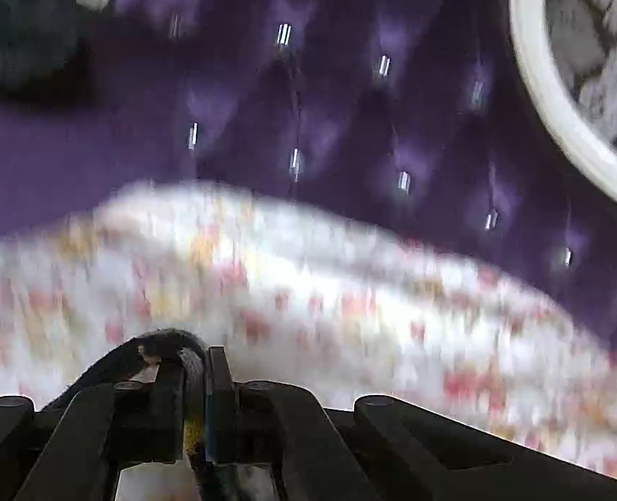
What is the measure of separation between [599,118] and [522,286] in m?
0.198

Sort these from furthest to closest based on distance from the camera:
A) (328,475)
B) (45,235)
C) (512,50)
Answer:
(512,50)
(45,235)
(328,475)

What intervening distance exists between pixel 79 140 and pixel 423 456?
13.40 inches

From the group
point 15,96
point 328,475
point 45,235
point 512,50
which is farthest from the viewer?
point 512,50

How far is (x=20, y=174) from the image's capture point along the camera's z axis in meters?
0.303

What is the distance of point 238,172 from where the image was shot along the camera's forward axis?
496mm

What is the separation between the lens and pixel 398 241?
1.660ft

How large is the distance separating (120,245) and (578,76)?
1.559 feet

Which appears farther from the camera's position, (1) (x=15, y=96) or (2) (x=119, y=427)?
(1) (x=15, y=96)

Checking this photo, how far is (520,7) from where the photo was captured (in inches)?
18.61

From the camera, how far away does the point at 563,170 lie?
498 mm

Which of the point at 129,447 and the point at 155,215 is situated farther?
the point at 155,215

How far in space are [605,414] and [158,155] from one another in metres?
0.428

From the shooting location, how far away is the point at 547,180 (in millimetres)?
500

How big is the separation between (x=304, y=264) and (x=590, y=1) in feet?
1.321

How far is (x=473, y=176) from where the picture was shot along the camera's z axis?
506 mm

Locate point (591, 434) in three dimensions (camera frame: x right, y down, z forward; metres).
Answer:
(0.215, 0.132, 0.340)

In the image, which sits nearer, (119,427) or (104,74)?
(119,427)

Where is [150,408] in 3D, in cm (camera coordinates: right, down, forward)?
(-2.9, 3.1, 9.7)

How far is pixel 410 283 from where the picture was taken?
1.379ft

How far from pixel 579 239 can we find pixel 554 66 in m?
0.175

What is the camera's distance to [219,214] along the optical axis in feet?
1.321

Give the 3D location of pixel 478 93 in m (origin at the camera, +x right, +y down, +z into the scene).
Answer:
(0.170, -0.148, 0.487)
